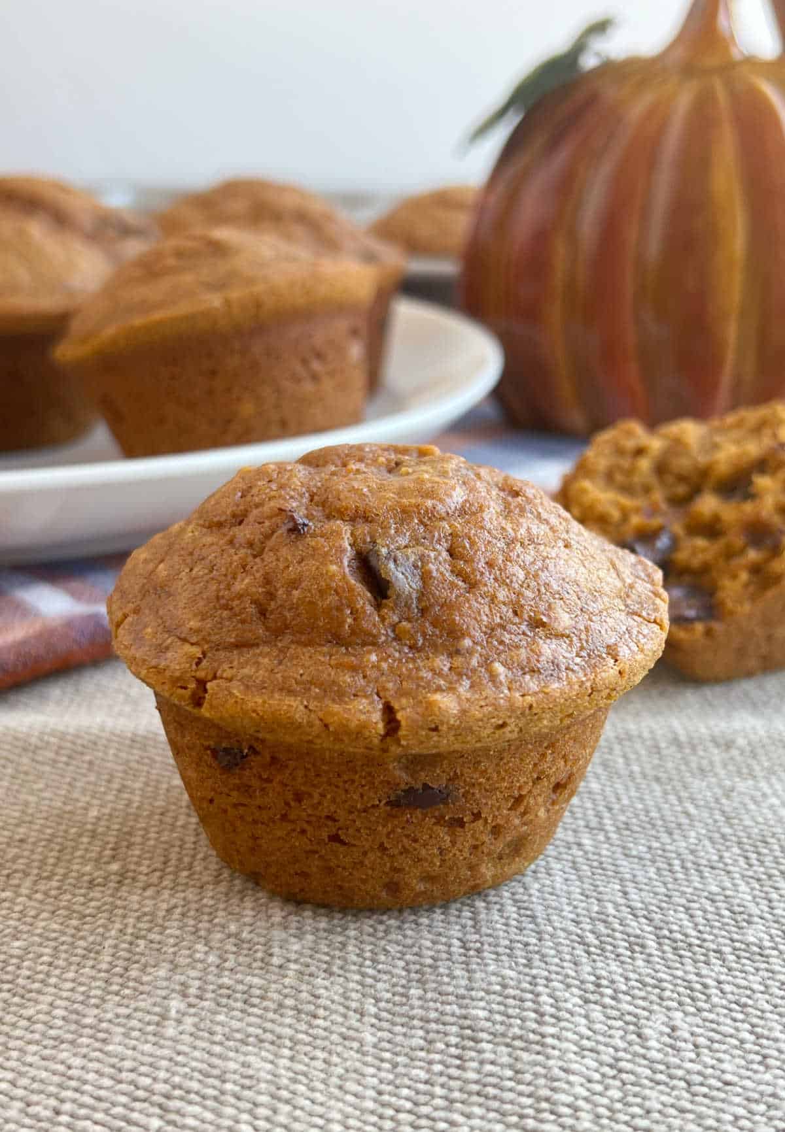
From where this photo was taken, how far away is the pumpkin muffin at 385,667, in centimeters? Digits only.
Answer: 22.8
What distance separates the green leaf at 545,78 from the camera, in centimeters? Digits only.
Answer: 41.2
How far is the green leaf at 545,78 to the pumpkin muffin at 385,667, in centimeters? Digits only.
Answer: 23.0
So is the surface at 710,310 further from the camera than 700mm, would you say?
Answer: No.
